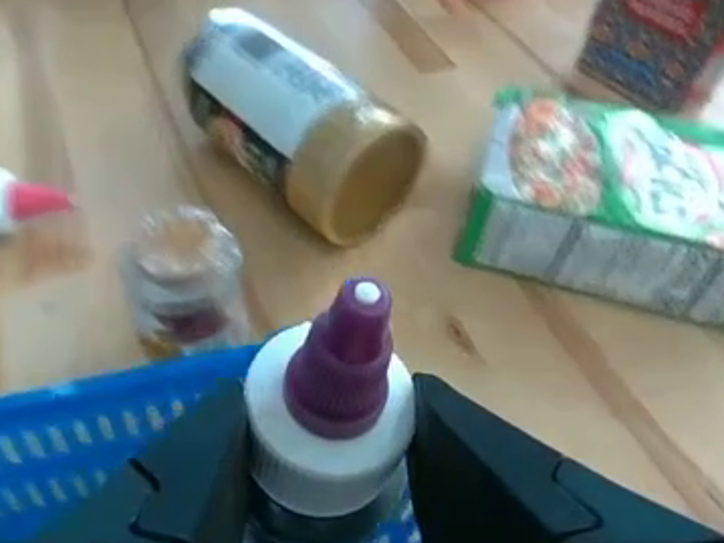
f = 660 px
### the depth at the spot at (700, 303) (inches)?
10.7 inches

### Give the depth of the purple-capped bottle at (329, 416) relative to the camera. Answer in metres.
0.090 metres

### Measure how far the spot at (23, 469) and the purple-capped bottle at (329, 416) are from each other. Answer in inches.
5.2 inches

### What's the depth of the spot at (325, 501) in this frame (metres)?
0.095 metres

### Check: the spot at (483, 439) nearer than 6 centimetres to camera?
No

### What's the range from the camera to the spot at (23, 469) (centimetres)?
17.6 centimetres

